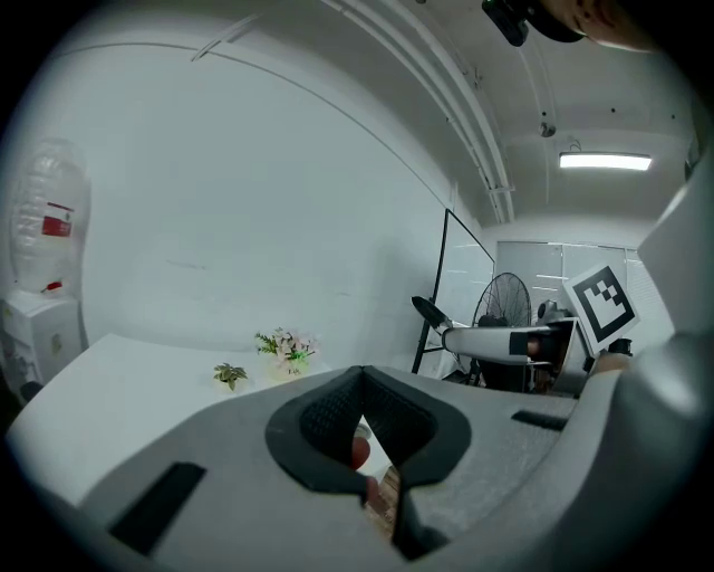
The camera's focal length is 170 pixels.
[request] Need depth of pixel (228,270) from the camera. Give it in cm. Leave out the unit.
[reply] 58.3
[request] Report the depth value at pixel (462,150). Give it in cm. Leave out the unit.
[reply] 194.8
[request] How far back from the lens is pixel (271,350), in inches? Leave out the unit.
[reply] 20.3
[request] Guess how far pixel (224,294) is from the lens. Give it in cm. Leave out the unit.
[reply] 58.0
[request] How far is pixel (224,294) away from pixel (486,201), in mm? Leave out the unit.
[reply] 4000
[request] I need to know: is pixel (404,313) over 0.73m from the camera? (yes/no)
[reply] Yes.
